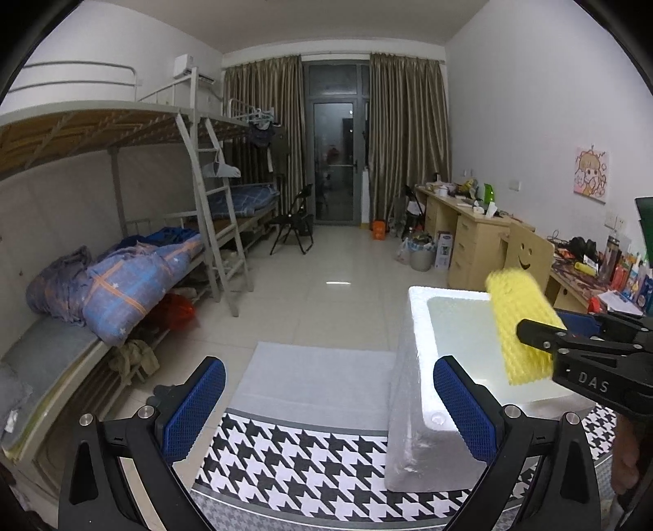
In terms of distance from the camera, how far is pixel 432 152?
3.00 m

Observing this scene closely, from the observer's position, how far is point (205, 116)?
137.8cm

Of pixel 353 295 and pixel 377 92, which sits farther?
pixel 377 92

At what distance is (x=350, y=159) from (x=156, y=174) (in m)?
2.62

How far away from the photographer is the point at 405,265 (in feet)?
8.31

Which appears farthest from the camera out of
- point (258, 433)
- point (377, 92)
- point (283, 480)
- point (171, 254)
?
point (377, 92)

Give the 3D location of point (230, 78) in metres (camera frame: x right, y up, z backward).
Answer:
(-1.494, 3.156, -2.659)

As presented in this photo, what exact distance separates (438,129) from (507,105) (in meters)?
1.54

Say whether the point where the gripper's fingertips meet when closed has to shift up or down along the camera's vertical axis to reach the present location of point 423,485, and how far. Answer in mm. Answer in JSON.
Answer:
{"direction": "down", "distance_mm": 166}

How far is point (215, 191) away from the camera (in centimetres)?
153.0

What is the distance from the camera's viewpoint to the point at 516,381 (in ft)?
0.51

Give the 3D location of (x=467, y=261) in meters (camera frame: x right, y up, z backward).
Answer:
(1.030, 0.168, -1.655)

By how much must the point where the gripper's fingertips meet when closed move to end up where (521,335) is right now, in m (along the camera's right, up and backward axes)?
(0.153, -0.005, -0.023)

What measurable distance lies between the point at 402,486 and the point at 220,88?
4.41 m

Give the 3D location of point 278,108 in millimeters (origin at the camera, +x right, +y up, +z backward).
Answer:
(-707, 2491, -2888)

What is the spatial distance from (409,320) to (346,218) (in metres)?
3.71

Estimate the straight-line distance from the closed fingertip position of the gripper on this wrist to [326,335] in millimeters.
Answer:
1493

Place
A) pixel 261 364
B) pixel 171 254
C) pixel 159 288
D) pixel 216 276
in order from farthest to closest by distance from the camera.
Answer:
pixel 216 276, pixel 171 254, pixel 159 288, pixel 261 364

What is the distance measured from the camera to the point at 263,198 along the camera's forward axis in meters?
2.98

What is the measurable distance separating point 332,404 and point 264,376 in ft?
0.37

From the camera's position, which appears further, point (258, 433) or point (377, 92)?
point (377, 92)

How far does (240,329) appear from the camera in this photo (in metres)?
1.63

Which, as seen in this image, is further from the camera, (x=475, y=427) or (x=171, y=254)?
(x=171, y=254)

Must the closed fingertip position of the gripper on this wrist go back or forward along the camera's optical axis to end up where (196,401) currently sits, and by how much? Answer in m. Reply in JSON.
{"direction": "back", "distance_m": 0.053}

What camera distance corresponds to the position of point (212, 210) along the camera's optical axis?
264.2 centimetres

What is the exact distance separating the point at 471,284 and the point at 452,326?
1648 mm

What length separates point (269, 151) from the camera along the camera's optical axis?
276.3 centimetres
